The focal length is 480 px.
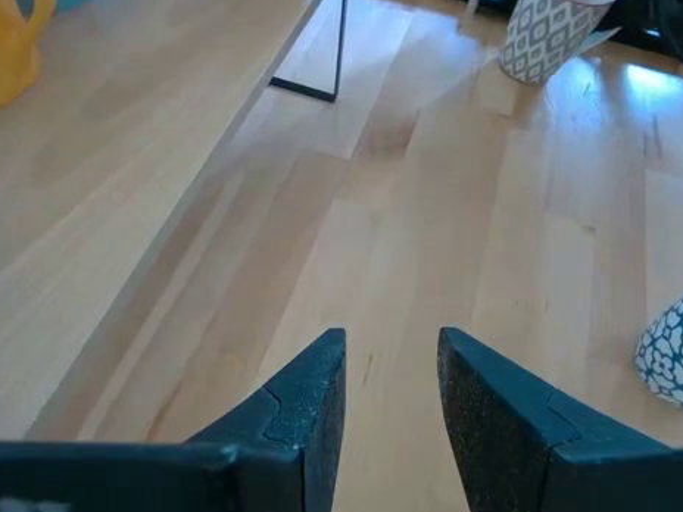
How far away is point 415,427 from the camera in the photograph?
1.091ft

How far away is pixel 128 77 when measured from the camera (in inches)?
10.96

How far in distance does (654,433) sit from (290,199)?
1.116 ft

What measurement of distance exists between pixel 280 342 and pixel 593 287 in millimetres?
269

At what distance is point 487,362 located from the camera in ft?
0.279

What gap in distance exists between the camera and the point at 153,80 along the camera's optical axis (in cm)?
27.9

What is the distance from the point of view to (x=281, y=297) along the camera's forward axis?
37.6 cm

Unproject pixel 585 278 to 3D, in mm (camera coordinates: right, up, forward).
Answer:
(211, -20, 408)

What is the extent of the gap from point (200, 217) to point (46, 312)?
21.7 centimetres

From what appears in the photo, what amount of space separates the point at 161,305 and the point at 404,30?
0.430 m

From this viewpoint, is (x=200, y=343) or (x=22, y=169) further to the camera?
(x=200, y=343)

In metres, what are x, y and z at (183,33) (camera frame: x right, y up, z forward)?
(-0.100, 0.141, 0.303)

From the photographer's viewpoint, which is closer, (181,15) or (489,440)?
(489,440)

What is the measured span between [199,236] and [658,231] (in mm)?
419

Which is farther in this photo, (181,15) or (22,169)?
(181,15)

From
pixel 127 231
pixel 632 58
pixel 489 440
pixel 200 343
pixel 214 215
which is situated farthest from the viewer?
pixel 632 58

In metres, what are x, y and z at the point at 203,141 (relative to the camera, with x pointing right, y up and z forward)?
(-0.074, 0.061, 0.256)

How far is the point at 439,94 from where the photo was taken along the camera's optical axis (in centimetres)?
51.7

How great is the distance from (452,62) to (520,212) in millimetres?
215

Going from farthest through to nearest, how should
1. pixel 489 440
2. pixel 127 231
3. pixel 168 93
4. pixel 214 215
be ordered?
pixel 214 215, pixel 168 93, pixel 127 231, pixel 489 440

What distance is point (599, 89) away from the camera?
545mm

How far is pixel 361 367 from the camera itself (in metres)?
0.352

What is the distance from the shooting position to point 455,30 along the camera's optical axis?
581 millimetres
